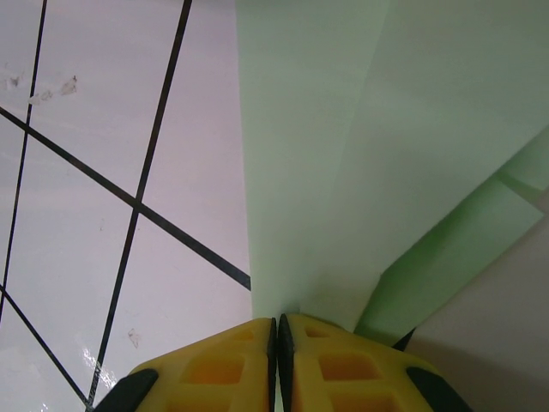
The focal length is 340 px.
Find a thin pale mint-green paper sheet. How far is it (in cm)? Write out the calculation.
Pixel: (346, 189)
Opposite edges: (244, 165), (502, 164)
Apparent span = √((502 − 244)² + (165 − 164)²) = 258 px
True span ≈ 6.3 cm
Distance from the camera = focal length × true span / apparent span = 340 × 6.3 / 258 = 8.3 cm
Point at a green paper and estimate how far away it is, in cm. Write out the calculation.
Pixel: (494, 216)
Opposite edges: (419, 240), (461, 287)
Apparent span = √((461 − 419)² + (287 − 240)²) = 63 px
True span ≈ 1.3 cm
Distance from the camera = focal length × true span / apparent span = 340 × 1.3 / 63 = 7.0 cm
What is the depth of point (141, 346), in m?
0.130
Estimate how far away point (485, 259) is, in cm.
6.7
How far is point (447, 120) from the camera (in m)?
0.068
